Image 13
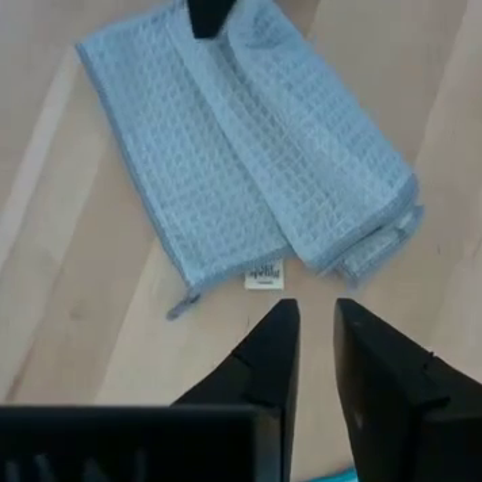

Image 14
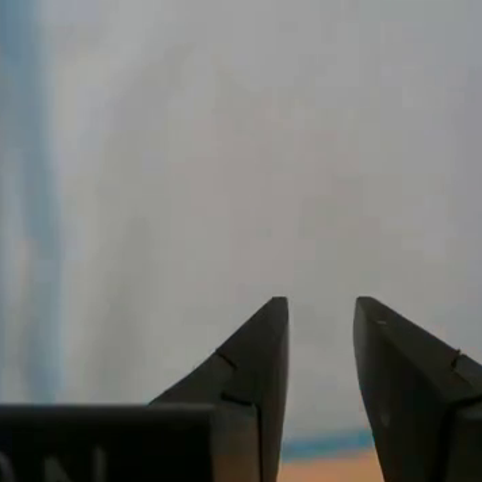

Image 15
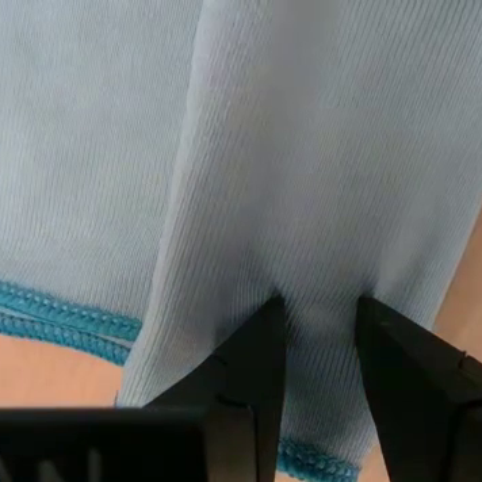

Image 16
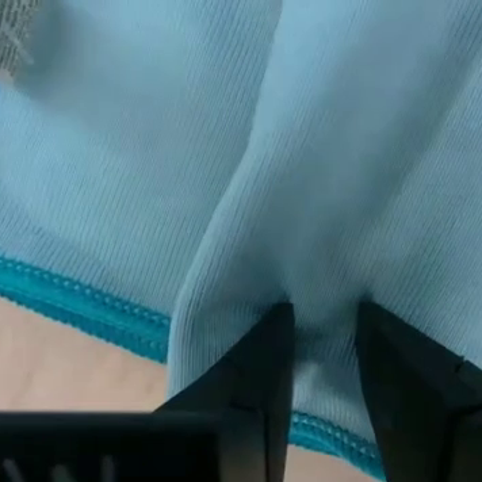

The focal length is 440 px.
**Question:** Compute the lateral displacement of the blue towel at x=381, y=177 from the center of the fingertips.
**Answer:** right: 0.014 meters

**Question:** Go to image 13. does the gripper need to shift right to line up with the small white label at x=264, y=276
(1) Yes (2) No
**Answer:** (2)

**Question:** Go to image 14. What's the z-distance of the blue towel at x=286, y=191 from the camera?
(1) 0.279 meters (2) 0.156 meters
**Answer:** (2)

